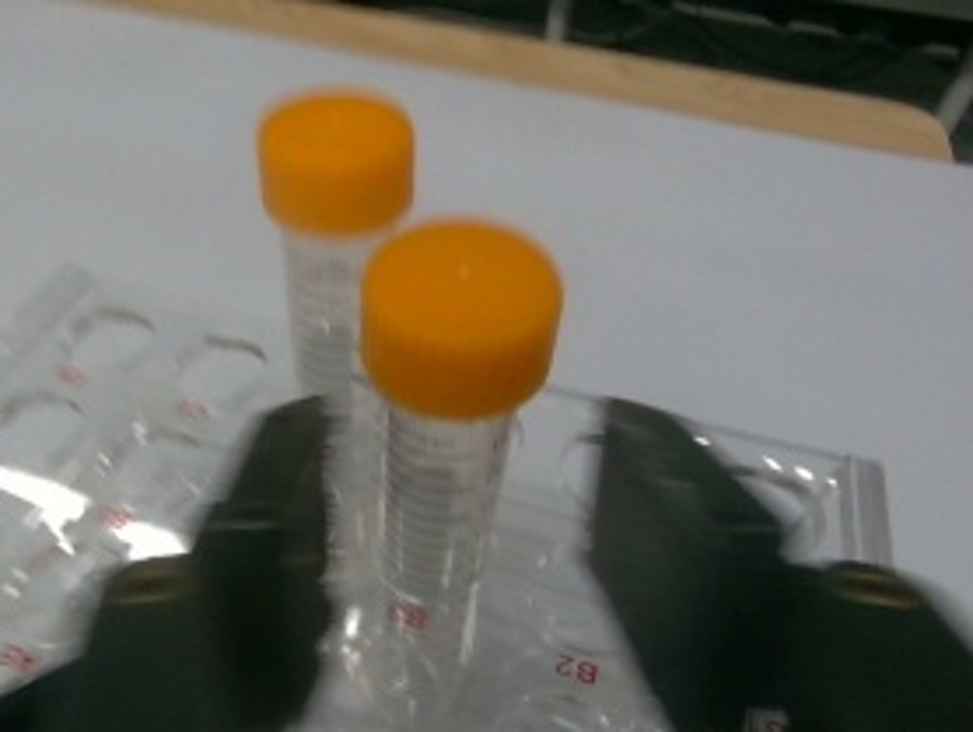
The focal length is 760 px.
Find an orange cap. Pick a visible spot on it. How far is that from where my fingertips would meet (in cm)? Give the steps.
Where the fingertips would meet: pixel (447, 463), depth ≈ 11.2 cm
Orange cap: pixel (463, 288), depth ≈ 7.6 cm
Ahead = object depth - fingertip depth = 7.6 - 11.2 = -3.6 cm
Right of the fingertips ≈ -0.1 cm
Down from the fingertips ≈ -1.9 cm
Total distance = sqrt(ahead^2 + right^2 + down^2) = sqrt((-3.6)^2 + (-0.1)^2 + (-1.9)^2) = 4.1 cm
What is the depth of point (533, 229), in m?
0.285
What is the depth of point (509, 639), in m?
0.178
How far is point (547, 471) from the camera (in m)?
0.212
